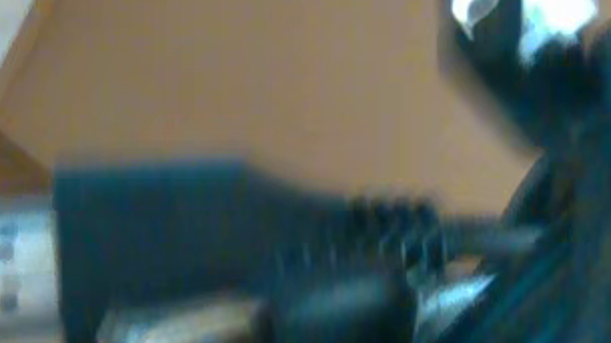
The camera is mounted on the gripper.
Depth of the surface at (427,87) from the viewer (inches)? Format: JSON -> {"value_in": 31.3}
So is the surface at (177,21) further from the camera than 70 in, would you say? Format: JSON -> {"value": false}
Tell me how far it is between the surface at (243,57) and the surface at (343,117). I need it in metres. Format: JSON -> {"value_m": 0.149}
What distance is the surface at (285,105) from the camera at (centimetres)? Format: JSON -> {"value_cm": 83.4}
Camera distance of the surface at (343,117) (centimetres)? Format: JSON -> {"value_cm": 82.1}
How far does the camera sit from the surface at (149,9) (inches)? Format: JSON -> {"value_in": 33.6}
